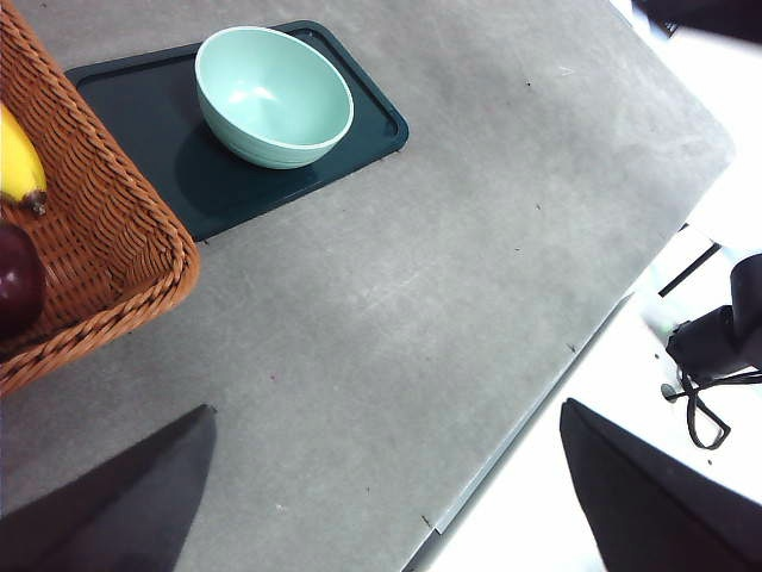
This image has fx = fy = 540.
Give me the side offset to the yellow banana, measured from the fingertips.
left by 0.210 m
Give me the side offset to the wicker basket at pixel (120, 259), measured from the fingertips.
left by 0.168 m
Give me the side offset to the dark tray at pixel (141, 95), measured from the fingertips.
left by 0.196 m
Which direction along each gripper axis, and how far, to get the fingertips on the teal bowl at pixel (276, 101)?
left by 0.101 m, up by 0.056 m and forward by 0.398 m
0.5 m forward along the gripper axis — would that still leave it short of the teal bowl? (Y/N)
N
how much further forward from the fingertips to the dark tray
0.347 m
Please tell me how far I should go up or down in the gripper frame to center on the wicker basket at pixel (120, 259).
down by 0.031 m
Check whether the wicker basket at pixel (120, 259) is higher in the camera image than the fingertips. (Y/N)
Y
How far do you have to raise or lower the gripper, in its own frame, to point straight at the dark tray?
up by 0.062 m
